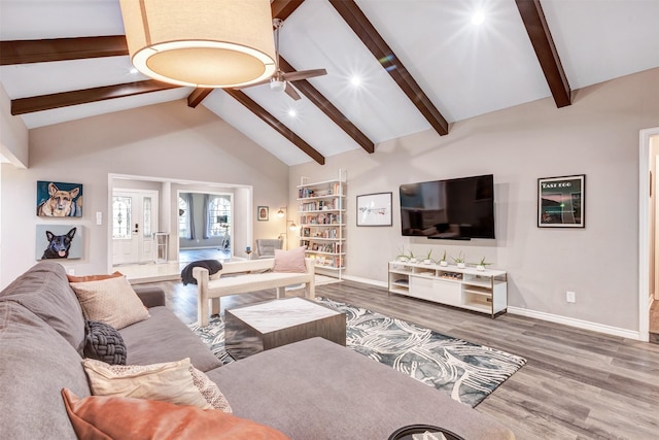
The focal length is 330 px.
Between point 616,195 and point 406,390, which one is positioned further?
point 616,195

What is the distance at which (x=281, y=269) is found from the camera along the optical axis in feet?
16.0

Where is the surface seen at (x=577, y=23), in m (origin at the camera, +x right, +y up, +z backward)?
(2.39, 1.90, -3.15)

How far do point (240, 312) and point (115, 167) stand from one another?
15.4 ft

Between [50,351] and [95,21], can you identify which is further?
[95,21]

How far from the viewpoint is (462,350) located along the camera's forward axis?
10.1 ft

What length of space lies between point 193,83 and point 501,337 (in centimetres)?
364

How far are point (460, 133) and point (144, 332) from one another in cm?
464

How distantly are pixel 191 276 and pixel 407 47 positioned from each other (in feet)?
13.0

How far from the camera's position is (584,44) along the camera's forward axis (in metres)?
3.32

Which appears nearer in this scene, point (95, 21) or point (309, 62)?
point (95, 21)

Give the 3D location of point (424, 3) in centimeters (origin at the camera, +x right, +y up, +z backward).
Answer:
(99, 225, -341)

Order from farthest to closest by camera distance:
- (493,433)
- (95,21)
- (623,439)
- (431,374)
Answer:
(95,21) > (431,374) > (623,439) > (493,433)

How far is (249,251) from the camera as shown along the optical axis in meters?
7.21

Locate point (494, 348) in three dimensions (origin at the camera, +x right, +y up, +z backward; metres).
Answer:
(1.58, -1.23, -3.14)

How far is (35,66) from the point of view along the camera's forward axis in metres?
3.64

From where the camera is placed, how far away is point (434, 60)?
4078 millimetres

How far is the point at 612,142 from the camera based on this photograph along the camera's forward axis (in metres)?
3.54

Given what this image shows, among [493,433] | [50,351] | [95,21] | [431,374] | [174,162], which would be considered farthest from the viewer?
[174,162]

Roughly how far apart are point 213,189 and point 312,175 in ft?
14.3

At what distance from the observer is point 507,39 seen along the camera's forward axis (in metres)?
3.52

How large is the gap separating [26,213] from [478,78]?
701cm

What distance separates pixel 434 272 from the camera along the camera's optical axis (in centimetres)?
506
